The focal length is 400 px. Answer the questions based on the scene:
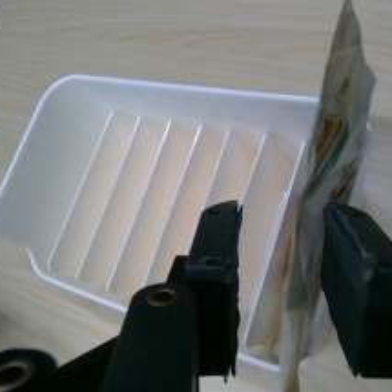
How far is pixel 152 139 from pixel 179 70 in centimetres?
12.3

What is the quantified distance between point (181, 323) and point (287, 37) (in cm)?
32.9

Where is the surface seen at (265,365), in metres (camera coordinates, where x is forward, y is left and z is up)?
(0.210, -0.038, -0.092)

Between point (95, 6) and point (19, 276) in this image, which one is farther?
point (95, 6)

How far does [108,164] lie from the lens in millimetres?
296

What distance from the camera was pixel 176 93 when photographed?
25.4 cm

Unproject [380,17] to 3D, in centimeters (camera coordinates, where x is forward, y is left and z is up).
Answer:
(30.6, -14.9, 14.4)

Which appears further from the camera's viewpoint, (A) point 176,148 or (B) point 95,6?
(B) point 95,6

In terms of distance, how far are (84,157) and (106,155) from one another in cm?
3.1

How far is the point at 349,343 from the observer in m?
0.08

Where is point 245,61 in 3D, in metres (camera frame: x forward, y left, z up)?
(0.351, -0.045, 0.120)

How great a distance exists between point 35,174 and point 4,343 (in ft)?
0.55

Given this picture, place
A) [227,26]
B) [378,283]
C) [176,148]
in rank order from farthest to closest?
[227,26], [176,148], [378,283]

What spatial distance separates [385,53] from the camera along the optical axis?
29.4 cm

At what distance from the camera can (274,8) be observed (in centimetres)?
35.7

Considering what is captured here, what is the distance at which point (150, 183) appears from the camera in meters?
0.27

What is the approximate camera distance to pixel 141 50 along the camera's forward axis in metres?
0.41

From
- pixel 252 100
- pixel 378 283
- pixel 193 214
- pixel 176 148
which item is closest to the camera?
pixel 378 283

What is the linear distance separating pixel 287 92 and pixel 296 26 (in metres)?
0.07

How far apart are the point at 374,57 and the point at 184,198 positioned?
187 mm

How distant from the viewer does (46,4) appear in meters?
0.51

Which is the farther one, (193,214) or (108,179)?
(108,179)

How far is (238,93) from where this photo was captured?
22.7cm
